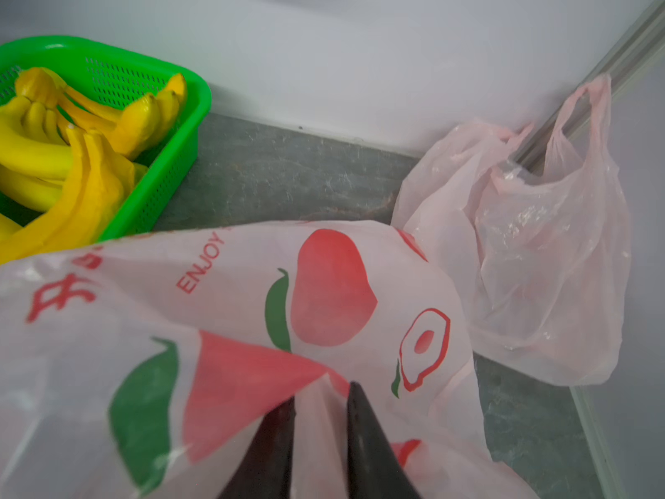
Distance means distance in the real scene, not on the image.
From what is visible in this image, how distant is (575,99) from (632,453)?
43.4cm

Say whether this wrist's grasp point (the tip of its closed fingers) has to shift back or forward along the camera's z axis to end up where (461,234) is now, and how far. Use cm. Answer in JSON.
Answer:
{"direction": "forward", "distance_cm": 22.3}

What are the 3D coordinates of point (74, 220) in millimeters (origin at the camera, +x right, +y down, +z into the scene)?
(-233, -25, 237)

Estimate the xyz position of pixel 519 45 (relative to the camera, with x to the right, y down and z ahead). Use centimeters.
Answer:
(25.9, -26.5, 39.7)

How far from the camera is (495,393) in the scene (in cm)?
33.6

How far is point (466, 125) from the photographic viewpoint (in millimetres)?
424

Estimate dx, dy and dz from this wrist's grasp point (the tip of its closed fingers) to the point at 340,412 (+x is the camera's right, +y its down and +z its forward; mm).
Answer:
(7, -3, -10)

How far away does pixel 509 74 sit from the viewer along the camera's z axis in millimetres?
427

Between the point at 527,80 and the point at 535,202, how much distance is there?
18.6cm

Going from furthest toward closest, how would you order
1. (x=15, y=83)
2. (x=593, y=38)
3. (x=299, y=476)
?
1. (x=593, y=38)
2. (x=15, y=83)
3. (x=299, y=476)

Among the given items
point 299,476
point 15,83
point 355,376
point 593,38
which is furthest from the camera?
point 593,38

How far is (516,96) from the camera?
1.481 ft

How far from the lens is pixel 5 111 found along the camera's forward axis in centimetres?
28.3

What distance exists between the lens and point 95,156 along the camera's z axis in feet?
0.758

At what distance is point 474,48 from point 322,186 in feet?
0.920

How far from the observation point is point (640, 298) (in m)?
0.360

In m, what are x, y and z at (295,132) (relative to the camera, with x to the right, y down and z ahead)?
(-0.067, -0.194, 0.489)

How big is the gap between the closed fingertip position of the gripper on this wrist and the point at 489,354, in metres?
0.324

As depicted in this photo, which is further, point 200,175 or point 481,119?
point 481,119

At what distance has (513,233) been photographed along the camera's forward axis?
370 millimetres

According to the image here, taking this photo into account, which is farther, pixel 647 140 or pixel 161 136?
pixel 647 140

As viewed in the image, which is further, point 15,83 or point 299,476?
point 15,83

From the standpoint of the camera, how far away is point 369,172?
47.5cm

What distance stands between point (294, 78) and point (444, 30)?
224 millimetres

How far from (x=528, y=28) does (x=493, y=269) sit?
30.6 centimetres

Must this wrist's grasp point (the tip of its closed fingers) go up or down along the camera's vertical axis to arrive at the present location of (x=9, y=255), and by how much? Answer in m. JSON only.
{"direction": "up", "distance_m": 0.043}

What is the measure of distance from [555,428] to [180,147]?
0.513 m
